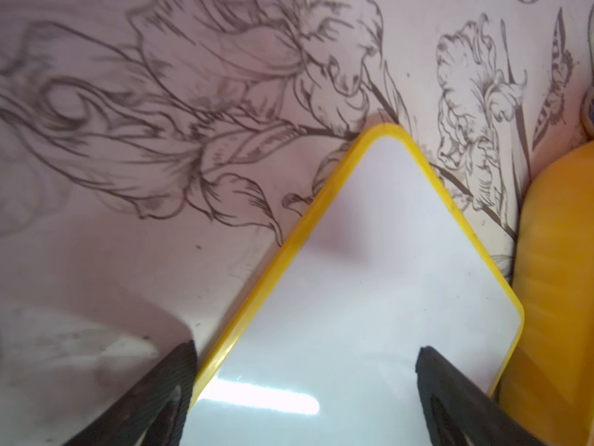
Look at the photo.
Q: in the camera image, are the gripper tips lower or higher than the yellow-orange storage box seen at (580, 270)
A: lower
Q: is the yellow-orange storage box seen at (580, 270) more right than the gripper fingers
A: yes
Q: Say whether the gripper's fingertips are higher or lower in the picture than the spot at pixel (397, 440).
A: higher
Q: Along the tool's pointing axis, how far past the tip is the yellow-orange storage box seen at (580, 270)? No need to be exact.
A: about 0.08 meters
